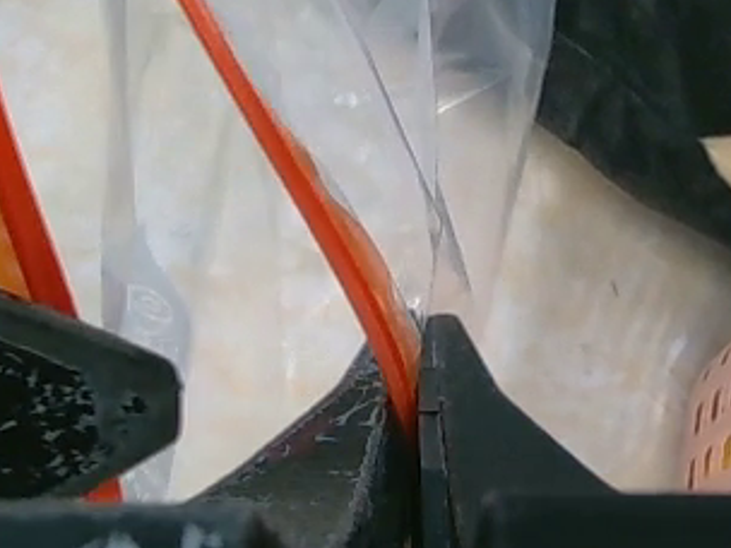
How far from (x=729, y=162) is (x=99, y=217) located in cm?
25.6

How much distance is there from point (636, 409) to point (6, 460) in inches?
12.63

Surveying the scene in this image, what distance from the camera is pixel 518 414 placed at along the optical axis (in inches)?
4.10

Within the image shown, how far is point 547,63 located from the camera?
371 millimetres

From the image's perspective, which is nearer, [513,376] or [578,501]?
[578,501]

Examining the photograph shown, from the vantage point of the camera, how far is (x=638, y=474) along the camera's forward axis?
382 mm

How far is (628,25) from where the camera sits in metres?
0.337

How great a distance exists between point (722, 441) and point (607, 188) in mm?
140

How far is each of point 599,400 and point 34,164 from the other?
0.847 feet

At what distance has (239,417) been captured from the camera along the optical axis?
1.244ft

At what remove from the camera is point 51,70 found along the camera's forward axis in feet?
1.388

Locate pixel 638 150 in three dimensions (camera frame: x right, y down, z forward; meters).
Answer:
(0.108, -0.049, 0.363)

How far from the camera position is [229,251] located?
40.1 centimetres

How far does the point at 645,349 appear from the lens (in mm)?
400

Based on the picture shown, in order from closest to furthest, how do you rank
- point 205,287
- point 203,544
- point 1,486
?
point 203,544 < point 1,486 < point 205,287

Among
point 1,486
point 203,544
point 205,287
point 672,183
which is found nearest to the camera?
point 203,544

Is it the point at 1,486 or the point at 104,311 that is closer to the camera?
the point at 1,486

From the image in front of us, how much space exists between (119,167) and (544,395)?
0.202m

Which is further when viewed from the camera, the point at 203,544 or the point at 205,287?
the point at 205,287

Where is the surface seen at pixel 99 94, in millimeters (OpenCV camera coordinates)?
(-116, -79, 421)

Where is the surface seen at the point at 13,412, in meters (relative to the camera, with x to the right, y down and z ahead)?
(-0.039, 0.015, 0.108)

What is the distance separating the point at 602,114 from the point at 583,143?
17 mm

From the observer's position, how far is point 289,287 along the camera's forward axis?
398mm
